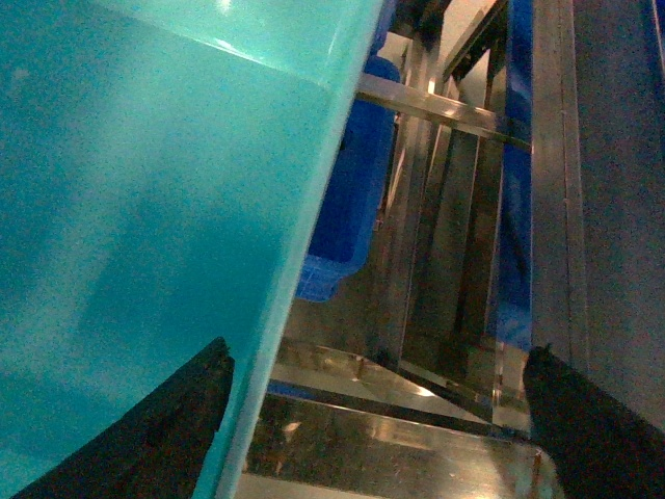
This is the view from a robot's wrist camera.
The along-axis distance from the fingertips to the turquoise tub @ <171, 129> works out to 0.111 metres.
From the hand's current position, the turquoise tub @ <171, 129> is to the left.
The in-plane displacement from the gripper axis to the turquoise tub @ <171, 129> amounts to 0.086 metres left and 0.027 metres up.
